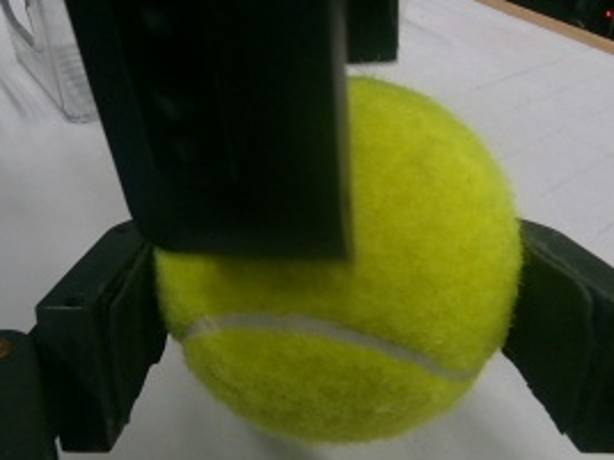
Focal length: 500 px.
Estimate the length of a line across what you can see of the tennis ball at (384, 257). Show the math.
Actual span ≈ 5.0 cm
Edge pixels: (223, 399), (493, 162)
Apparent span = sqrt((493 - 223)^2 + (399 - 162)^2) = 359 px
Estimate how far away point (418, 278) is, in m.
0.06
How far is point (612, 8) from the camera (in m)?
1.58
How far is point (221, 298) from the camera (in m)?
0.06
